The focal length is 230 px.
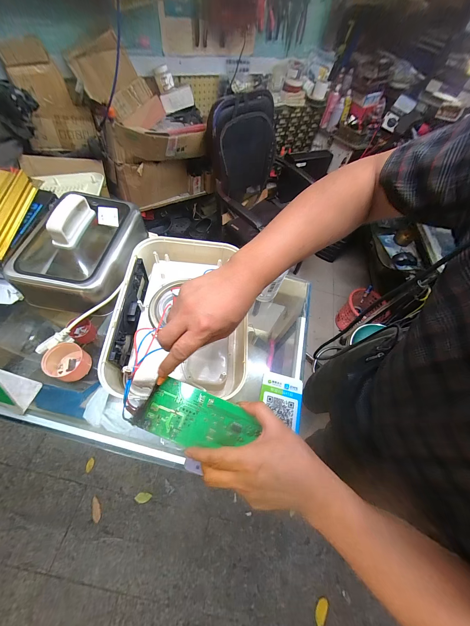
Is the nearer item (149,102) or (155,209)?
(149,102)

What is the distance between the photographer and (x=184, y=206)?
4.828 ft

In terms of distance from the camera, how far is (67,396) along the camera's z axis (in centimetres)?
54.0

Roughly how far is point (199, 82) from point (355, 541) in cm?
184.6

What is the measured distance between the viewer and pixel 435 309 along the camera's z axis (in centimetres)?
27.4

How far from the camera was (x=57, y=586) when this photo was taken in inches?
37.77

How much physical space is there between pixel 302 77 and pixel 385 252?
4.083 feet

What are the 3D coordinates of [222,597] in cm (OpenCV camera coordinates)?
(-5.5, 125.5, 100.5)

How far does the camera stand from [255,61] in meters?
1.379

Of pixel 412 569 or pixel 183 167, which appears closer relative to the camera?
pixel 412 569

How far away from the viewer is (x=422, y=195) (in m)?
0.265

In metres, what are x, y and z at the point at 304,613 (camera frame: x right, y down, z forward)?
(0.314, 1.354, 1.024)

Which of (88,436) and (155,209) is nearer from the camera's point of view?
(88,436)

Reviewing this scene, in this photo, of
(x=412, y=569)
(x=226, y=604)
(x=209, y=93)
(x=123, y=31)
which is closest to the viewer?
(x=412, y=569)

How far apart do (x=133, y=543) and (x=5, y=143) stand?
66.07 inches

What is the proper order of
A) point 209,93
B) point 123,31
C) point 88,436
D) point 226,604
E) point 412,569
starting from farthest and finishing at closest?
point 209,93
point 226,604
point 123,31
point 88,436
point 412,569

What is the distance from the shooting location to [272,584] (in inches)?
41.39

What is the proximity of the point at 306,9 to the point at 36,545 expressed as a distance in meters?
3.031

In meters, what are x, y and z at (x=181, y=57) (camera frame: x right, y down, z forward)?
(-0.261, -1.248, 1.112)

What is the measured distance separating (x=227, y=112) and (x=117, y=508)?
196.4 centimetres

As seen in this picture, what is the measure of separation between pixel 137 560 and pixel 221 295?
142.1 cm

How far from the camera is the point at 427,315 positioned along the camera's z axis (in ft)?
0.932

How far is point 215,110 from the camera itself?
1035 millimetres
